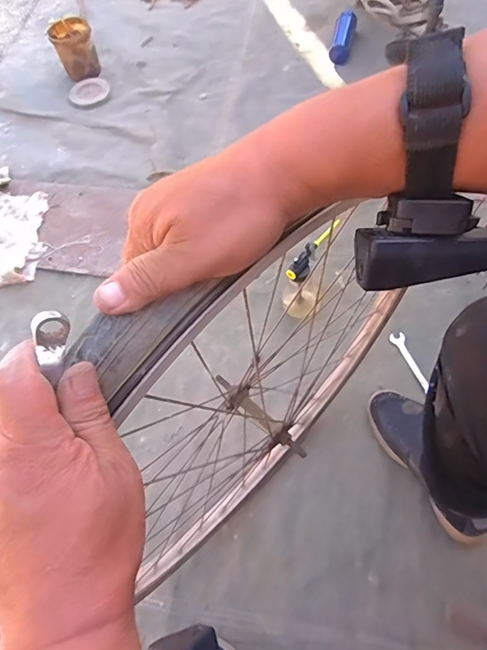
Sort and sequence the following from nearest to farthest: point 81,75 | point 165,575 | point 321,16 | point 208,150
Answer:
point 165,575 → point 208,150 → point 81,75 → point 321,16

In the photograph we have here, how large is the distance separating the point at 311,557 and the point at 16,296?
817mm

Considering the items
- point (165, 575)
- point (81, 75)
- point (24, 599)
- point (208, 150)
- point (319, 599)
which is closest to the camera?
point (24, 599)

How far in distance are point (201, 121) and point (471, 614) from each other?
120.9cm

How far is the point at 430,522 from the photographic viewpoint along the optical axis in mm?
720

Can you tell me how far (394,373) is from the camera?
0.871 metres

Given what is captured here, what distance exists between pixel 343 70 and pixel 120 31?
779 millimetres

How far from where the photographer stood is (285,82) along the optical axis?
1254 mm

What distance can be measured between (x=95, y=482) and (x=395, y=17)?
1.570m

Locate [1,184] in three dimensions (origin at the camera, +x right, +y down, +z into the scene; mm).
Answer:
(-606, -352, 1122)

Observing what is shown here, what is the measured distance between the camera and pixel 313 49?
1.324m

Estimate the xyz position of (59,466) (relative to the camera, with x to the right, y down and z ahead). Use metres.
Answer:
(-0.081, 0.062, 0.198)

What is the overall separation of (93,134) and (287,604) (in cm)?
119.7

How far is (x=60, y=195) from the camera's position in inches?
44.80

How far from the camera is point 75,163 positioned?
1190 mm

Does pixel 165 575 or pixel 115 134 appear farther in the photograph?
pixel 115 134

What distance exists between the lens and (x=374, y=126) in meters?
0.196

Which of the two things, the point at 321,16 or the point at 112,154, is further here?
the point at 321,16

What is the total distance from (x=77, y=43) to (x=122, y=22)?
12.47 inches

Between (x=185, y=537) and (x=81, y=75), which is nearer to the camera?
(x=185, y=537)

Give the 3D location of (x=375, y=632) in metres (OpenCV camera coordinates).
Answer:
(0.199, 0.463, 0.676)

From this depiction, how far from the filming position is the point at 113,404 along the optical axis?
0.805 feet

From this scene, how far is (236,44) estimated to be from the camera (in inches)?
54.35
